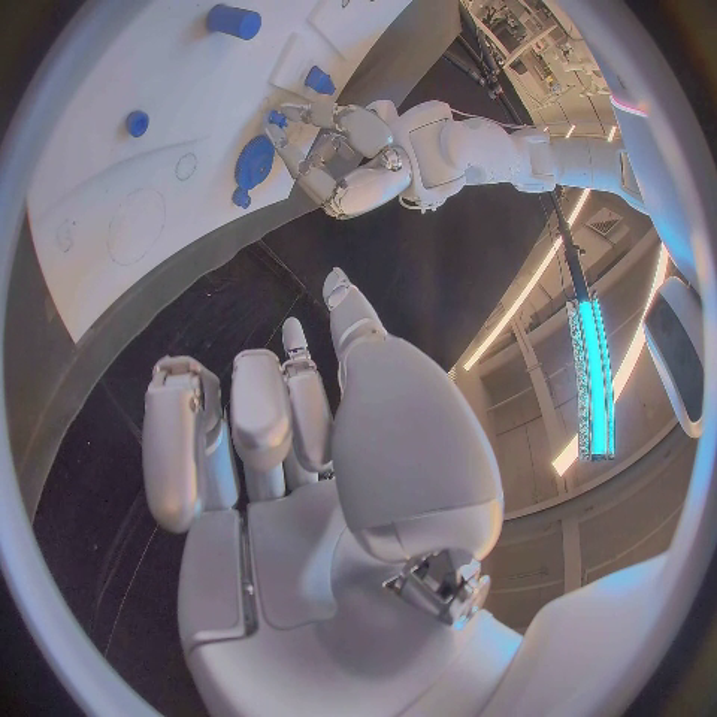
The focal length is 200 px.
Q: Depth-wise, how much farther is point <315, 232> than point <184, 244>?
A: Around 0.661 m, I think.
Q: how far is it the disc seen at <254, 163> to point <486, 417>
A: Approximately 3.155 m.
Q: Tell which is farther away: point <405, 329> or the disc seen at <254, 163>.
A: point <405, 329>
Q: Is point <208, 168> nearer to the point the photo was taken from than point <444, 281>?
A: Yes.
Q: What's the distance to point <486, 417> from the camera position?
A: Estimated at 2.434 m.
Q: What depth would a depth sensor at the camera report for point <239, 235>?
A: It's roughly 0.291 m from the lens.
